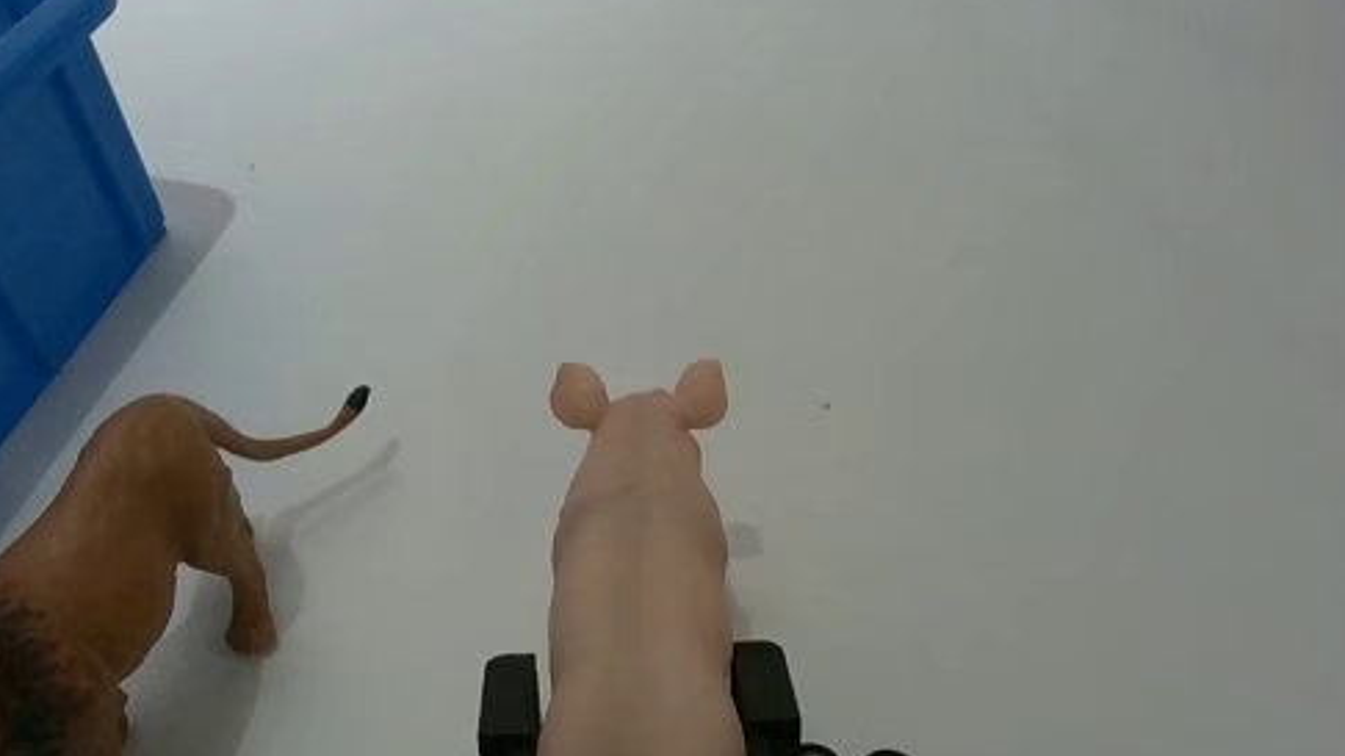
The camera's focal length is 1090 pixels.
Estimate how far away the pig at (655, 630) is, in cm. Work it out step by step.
True span ≈ 2.7 cm
Edges: (549, 630), (732, 630)
Span in pixels = 732 - 549 = 183 px
Distance from the camera = focal length * true span / span in pixels = 1090 * 2.7 / 183 = 16.1 cm
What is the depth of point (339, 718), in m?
0.201
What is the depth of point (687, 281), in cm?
27.7
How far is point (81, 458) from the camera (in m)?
0.183
